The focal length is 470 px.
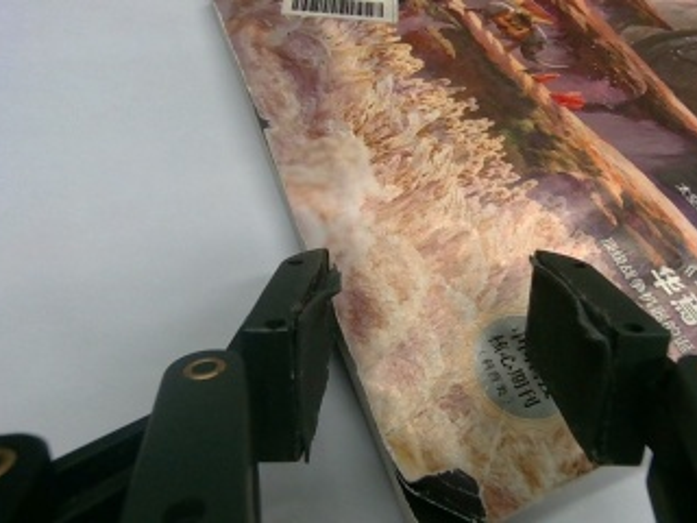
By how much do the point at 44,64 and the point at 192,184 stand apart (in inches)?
2.86

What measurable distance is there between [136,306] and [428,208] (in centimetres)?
7.4

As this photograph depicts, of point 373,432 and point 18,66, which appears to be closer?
point 373,432

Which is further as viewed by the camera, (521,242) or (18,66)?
(18,66)

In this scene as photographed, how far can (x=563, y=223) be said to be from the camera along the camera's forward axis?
11.4 centimetres

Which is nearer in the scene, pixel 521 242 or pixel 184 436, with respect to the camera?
pixel 184 436

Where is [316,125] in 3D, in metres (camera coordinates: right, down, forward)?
(-0.009, -0.039, 0.138)

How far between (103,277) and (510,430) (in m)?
0.100

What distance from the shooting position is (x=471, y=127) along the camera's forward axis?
0.137 metres

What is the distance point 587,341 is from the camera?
72 mm

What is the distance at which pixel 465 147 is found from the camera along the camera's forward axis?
131 mm

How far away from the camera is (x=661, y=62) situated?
16.0 centimetres

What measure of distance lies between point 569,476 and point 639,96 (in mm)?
129

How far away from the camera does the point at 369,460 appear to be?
9.2cm

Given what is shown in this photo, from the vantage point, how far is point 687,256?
0.108m

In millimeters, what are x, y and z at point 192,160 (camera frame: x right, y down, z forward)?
(-44, -29, 140)

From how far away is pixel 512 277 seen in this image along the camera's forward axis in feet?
0.335

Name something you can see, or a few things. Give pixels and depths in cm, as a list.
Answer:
- magazine [447, 251]: 10.8 cm
